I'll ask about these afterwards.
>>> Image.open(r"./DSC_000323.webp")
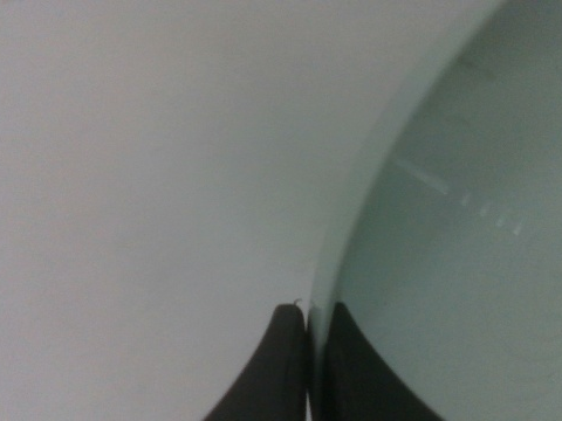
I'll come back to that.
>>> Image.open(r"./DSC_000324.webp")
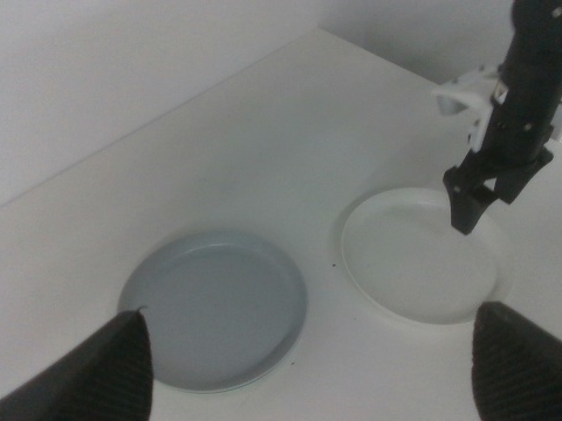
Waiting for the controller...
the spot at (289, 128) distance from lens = 76 cm.
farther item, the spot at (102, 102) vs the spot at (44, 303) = The spot at (102, 102).
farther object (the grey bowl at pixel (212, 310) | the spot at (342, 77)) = The spot at (342, 77).
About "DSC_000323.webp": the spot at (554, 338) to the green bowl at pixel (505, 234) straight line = 4 cm.
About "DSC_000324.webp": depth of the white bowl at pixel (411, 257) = 60 cm.
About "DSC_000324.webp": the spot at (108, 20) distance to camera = 63 cm.
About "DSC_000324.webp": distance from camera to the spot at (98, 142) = 71 cm.
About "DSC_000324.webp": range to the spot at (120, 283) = 59 cm.
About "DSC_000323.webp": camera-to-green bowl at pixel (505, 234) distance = 15 cm.
